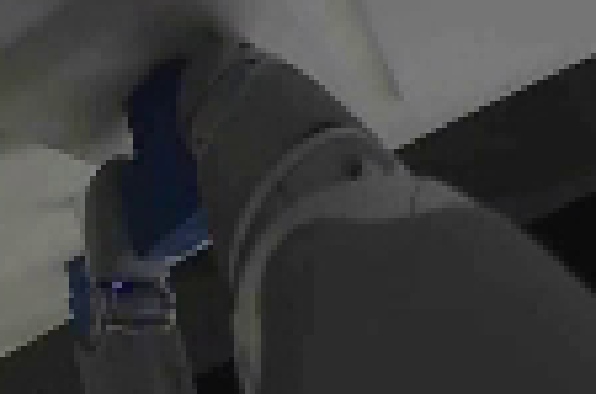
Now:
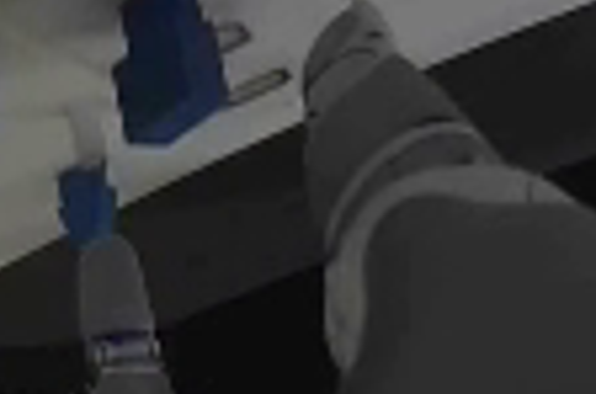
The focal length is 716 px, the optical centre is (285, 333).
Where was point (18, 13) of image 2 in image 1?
[14, 113]
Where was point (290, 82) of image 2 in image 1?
hidden
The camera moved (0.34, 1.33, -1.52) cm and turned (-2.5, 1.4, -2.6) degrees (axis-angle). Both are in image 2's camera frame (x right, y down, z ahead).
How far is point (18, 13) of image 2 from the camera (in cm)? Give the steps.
Match in image 1: (14, 113)
Lens distortion: too large to triangulate
Depth by eye ≈ 13.8 cm
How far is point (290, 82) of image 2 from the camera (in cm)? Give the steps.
Match in image 1: hidden, so can't triangulate
Depth by eye ≈ 22.3 cm
